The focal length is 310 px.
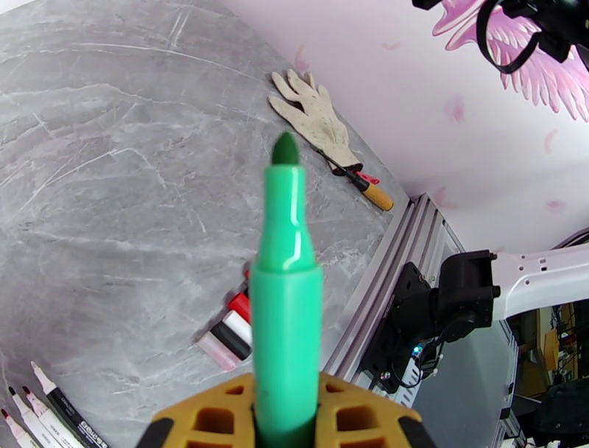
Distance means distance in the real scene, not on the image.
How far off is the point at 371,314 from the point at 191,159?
0.918 ft

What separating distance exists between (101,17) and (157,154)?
0.969 feet

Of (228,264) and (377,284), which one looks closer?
(228,264)

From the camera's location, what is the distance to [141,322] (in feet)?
0.733

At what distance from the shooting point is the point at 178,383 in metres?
0.219

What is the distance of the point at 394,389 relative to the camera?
1.074ft

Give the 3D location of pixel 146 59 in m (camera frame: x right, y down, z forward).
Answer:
(-0.188, -0.231, 0.329)

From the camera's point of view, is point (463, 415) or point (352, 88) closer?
point (463, 415)

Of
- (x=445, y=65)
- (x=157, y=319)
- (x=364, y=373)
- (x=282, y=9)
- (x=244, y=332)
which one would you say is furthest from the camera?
(x=282, y=9)

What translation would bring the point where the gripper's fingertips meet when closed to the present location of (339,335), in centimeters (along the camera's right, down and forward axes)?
(5.5, 6.6, 23.9)

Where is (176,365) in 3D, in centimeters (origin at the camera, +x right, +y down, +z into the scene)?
(-9.1, 10.8, 22.5)

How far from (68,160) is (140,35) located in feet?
0.803

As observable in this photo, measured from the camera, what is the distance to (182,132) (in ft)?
1.051

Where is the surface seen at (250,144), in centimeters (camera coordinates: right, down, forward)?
(-4.5, -10.9, 37.1)

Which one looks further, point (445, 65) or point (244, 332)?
point (445, 65)

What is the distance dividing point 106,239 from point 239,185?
0.157m

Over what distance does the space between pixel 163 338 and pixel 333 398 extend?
19.9cm

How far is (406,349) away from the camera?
14.16 inches

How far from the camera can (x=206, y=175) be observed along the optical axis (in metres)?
0.316

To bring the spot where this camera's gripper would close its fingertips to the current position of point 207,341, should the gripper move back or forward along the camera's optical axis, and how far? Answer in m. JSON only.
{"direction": "forward", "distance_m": 0.150}

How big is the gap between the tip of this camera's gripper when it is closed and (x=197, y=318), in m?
0.183

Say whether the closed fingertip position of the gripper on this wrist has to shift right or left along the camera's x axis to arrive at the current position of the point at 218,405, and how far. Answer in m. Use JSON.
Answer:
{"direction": "left", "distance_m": 0.020}

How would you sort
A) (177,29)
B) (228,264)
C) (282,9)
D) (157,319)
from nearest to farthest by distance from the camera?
(157,319) → (228,264) → (177,29) → (282,9)

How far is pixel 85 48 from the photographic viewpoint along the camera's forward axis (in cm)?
27.9

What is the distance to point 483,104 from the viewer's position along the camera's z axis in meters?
0.432

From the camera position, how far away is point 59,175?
0.222 meters

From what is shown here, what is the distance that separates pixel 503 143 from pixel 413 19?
0.923 ft
